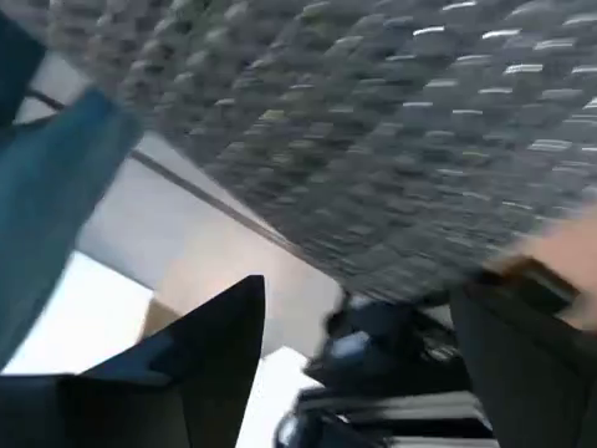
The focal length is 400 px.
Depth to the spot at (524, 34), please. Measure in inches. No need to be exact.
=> Roughly 3 inches from the viewpoint.
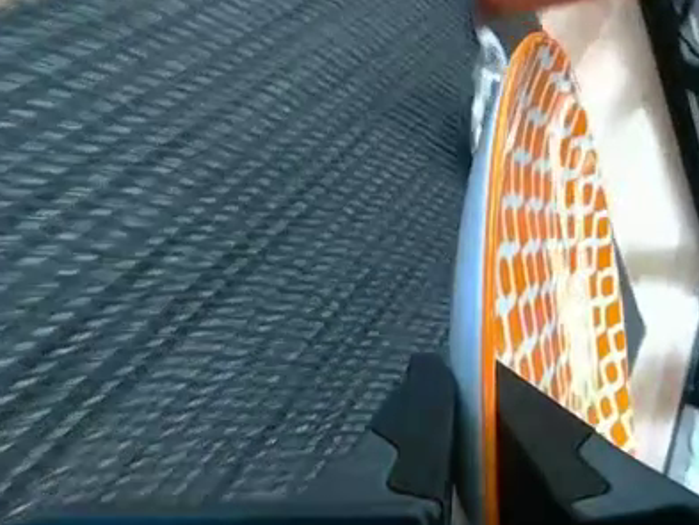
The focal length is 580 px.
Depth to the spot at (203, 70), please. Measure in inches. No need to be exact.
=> Roughly 7 inches from the viewpoint.
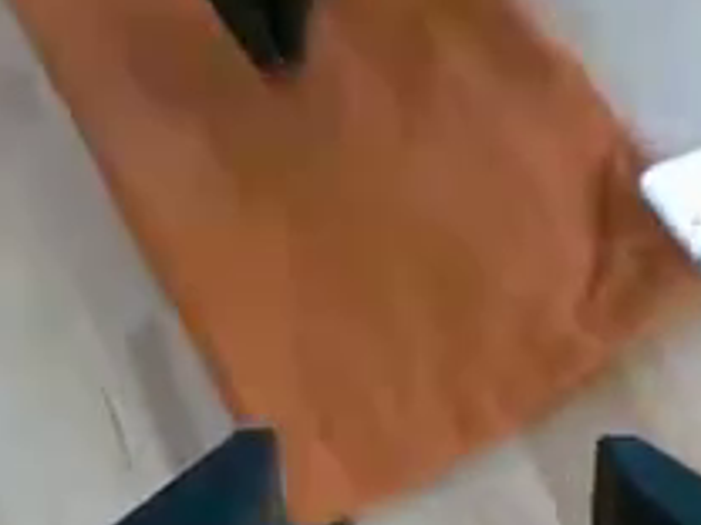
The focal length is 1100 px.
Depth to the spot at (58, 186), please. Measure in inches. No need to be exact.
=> Roughly 12 inches from the viewpoint.
